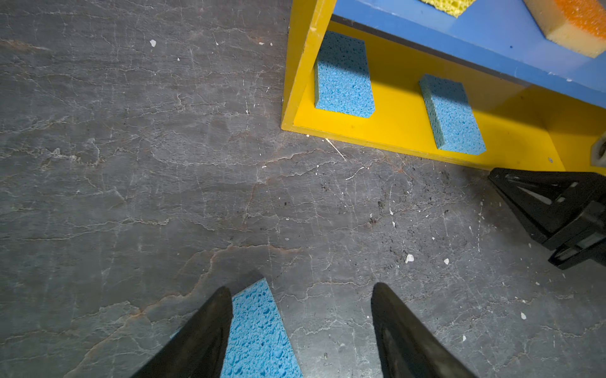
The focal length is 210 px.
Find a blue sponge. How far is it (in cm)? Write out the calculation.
Position in the image: (457, 135)
Edge pixels: (436, 77), (463, 152)
Apparent size = √((463 − 436)² + (152 − 77)²) = 80 px
True size ≈ 12.0 cm
Depth = focal length × true size / apparent size = 210 × 12.0 / 80 = 31.5 cm
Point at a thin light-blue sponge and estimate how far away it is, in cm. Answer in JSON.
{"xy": [259, 355], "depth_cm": 16.4}
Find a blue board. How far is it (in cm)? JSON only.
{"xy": [493, 37], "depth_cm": 16.8}
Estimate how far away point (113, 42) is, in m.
0.236
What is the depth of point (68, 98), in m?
0.204
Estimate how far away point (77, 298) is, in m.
0.157
